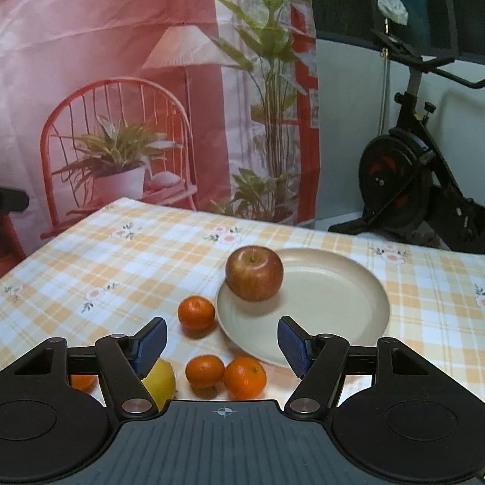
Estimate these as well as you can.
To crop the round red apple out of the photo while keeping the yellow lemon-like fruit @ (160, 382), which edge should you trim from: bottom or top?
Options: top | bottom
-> top
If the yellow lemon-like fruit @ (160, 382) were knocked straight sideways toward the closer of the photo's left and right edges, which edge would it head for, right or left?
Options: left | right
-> left
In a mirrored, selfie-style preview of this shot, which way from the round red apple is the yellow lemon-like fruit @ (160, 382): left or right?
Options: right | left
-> right
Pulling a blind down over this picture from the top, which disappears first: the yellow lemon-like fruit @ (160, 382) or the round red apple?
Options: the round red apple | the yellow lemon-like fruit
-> the round red apple
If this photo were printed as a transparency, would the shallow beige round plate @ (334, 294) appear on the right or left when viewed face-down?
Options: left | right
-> left
